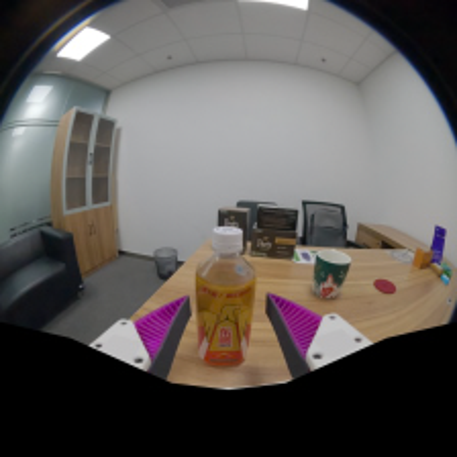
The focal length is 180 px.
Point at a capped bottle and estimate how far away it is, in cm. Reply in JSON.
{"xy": [225, 298], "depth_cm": 15.2}
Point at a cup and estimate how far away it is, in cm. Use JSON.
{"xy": [331, 272], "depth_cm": 31.8}
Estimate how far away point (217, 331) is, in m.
0.161
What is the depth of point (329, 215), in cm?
127.2
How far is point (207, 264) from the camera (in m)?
0.168
